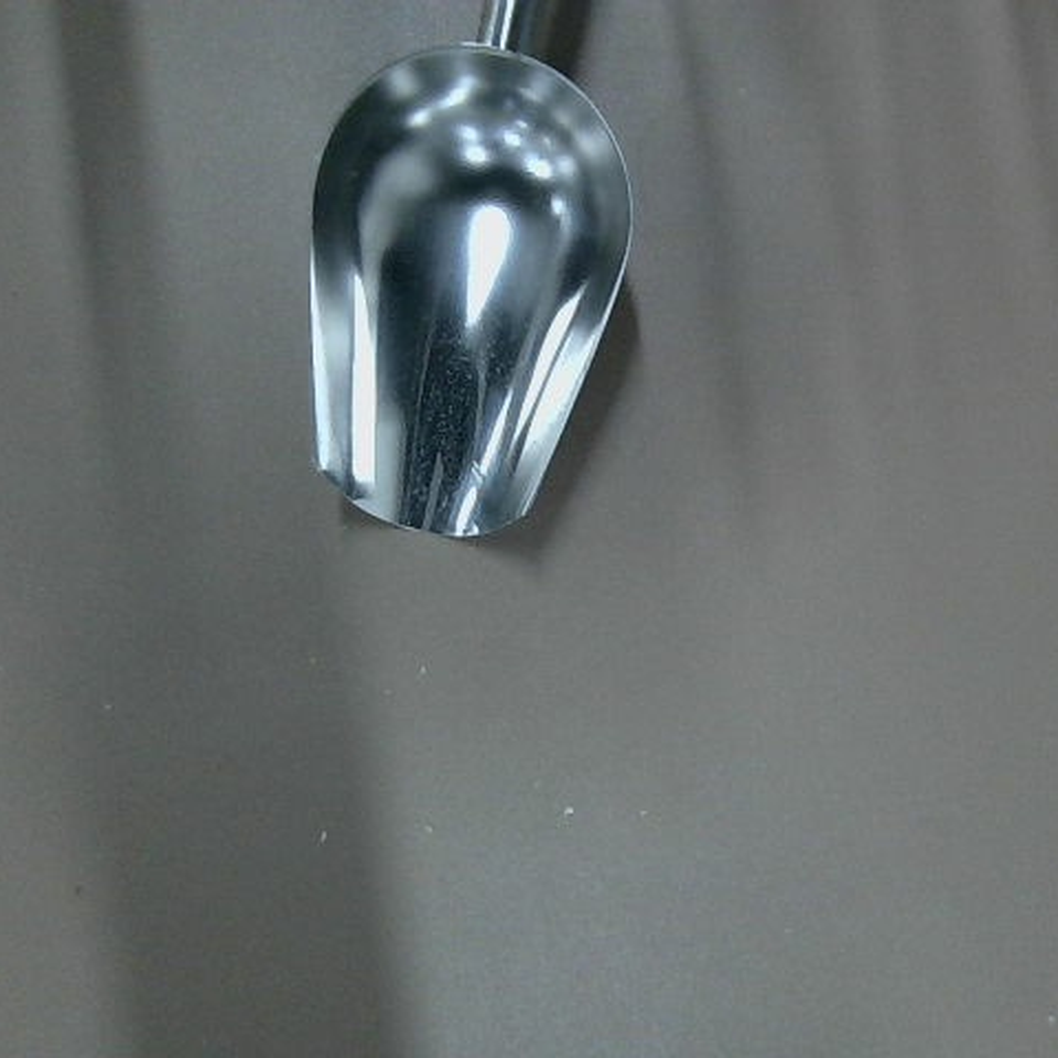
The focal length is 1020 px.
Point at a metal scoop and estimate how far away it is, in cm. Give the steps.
Pixel: (472, 208)
Edges: (311, 260), (619, 274)
Apparent span = √((619 − 311)² + (274 − 260)²) = 308 px
True span ≈ 9.4 cm
Distance from the camera = focal length × true span ÷ apparent span = 1020 × 9.4 ÷ 308 = 31.1 cm
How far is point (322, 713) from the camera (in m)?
0.338
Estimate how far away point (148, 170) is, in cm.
34.1
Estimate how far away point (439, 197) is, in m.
0.316
